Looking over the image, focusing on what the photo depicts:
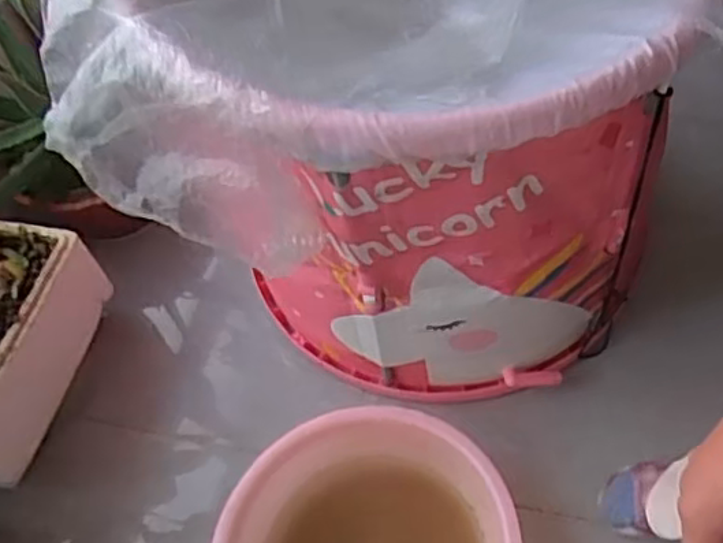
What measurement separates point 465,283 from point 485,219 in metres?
0.13

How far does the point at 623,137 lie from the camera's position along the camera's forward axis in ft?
2.62

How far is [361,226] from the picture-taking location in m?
0.86

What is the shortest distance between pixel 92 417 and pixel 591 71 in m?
0.94

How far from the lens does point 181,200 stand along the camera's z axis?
0.80 m

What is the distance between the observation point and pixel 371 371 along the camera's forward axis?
1195mm

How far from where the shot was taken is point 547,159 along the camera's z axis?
786 millimetres

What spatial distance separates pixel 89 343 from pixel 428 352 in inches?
21.54

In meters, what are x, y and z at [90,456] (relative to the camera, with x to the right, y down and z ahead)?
(-0.395, 0.276, 1.294)

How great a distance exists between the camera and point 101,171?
82.2 cm

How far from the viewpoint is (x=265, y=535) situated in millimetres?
1044

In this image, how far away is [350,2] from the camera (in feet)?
2.83

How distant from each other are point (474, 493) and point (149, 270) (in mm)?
696

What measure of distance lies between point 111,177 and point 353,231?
0.24 meters

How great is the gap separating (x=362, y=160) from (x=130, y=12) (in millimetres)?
267

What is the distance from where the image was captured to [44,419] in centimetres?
118.7

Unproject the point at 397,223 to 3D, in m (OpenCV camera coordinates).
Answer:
(0.042, -0.051, 0.849)

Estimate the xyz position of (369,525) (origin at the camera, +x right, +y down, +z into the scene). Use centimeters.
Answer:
(1.7, 33.3, 107.4)
